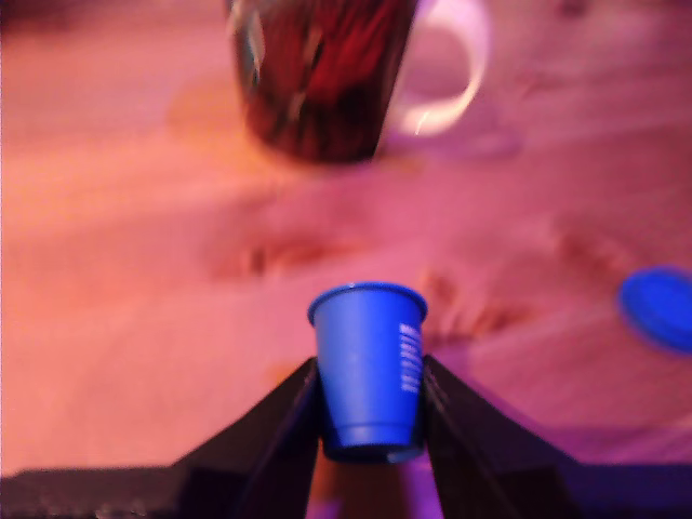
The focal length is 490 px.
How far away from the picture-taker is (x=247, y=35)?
18.0cm

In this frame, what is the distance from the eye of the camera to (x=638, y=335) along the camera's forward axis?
0.577ft

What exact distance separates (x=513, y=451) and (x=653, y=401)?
10.5cm

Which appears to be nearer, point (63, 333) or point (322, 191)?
point (63, 333)

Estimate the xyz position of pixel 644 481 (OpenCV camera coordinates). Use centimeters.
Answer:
(3.3, 2.5, 5.4)

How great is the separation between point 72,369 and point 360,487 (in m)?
0.09

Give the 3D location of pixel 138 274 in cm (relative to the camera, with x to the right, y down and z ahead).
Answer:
(-6.9, 0.5, 16.7)

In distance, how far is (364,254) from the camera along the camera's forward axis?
0.18 metres

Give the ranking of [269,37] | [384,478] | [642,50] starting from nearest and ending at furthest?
[384,478] < [269,37] < [642,50]

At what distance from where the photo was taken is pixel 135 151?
0.21 m

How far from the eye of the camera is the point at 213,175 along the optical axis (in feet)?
0.67

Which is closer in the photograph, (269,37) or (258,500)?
(258,500)

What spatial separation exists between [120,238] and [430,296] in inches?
4.43

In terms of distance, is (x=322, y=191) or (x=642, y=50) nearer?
(x=322, y=191)

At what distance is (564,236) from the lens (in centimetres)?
20.6

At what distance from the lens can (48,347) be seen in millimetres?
145

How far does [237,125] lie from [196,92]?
0.03m

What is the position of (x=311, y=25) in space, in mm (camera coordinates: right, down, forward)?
(-11, -79, 166)

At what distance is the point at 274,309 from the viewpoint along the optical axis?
0.16m

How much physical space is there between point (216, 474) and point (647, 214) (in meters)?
0.23

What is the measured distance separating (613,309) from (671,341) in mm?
21

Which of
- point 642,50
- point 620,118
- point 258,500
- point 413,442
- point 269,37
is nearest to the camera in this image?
point 258,500

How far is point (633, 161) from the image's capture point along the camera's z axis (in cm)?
25.0
